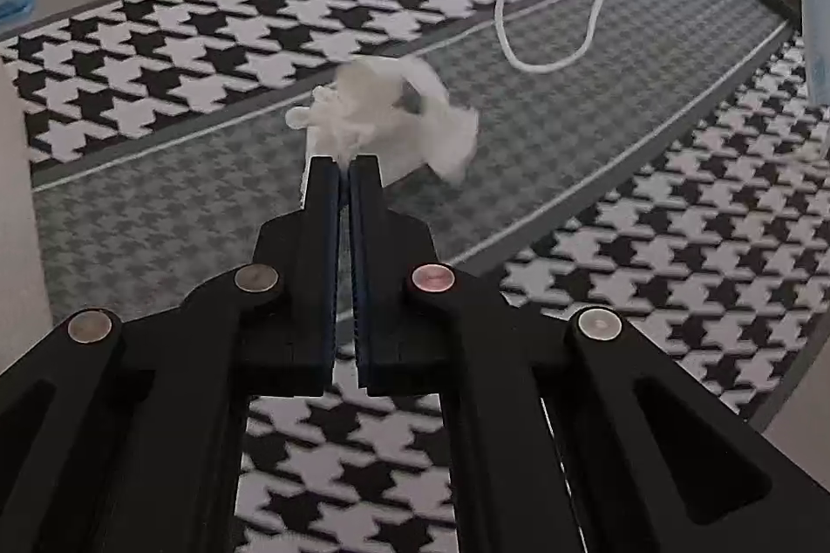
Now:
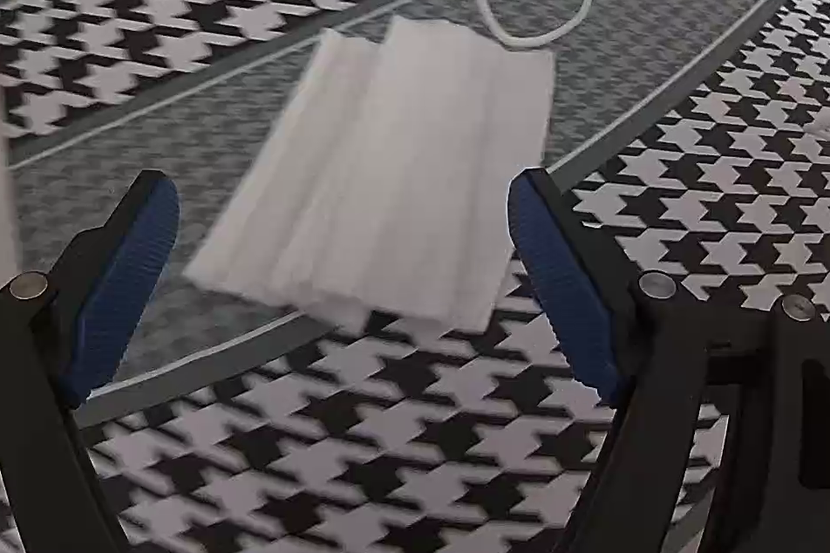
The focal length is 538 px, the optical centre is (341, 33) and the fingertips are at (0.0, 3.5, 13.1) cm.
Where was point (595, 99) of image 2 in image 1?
[577, 153]
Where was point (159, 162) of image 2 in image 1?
[177, 194]
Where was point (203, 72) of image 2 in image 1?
[220, 114]
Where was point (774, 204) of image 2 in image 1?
[738, 250]
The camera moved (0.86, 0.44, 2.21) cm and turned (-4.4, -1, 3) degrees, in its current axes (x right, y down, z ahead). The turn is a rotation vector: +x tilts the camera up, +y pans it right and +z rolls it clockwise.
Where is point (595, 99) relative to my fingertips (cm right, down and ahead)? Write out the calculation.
In image 1: (577, 153)
Lens distortion: too large to triangulate
Depth ≈ 19.4 cm
Right of the camera ≈ 10.0 cm
Down from the camera ≈ 2.6 cm
Offset = (right, down, depth) − fingertips = (10.0, 2.6, 19.4) − (0.0, 3.5, 13.1) = (10.0, -0.9, 6.3) cm
Would the fingertips close on that exact spot? no
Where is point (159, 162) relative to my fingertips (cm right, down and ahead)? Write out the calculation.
In image 1: (177, 194)
Lens distortion: small
Without the rotation = (177, 194) rotated by (4.4, 1, -3) degrees = (198, 157)
Parallax in x = 198 − 159 = 39 px
Pixels from centre = 198 − 341 = -143 px
Depth = (focal length × move right − pixels from centre × move ahead) / parallax = (538 × 0.86 − (-143) × 2.21) / 39 = (462.68 − (-316.03)) / 39 = 778.71 / 39 = 20.0 cm
Right of the camera ≈ -7.2 cm
Down from the camera ≈ 5.1 cm
Offset = (right, down, depth) − fingertips = (-7.2, 5.1, 20.0) − (0.0, 3.5, 13.1) = (-7.2, 1.6, 6.9) cm
Would the fingertips close on that exact spot? no
